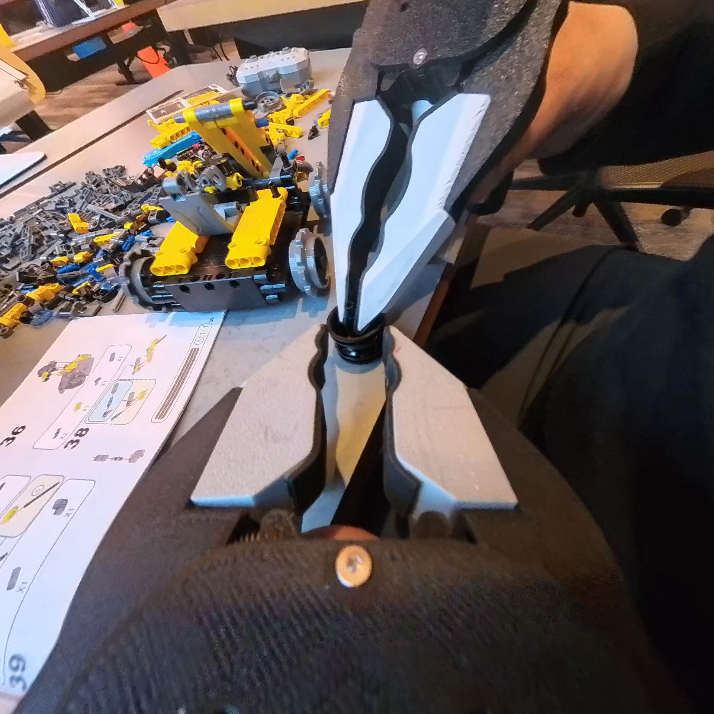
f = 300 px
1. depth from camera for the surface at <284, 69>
The camera is 0.416m from the surface at <284, 69>.
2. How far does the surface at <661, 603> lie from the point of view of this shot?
0.108m, roughly.
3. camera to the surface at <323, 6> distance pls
Depth: 0.491m.
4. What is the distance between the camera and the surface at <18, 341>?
It's roughly 0.221m from the lens.
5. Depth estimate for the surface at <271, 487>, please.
Roughly 0.066m from the viewpoint.
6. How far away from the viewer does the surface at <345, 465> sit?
About 0.134m.
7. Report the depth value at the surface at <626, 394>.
Maybe 0.145m.
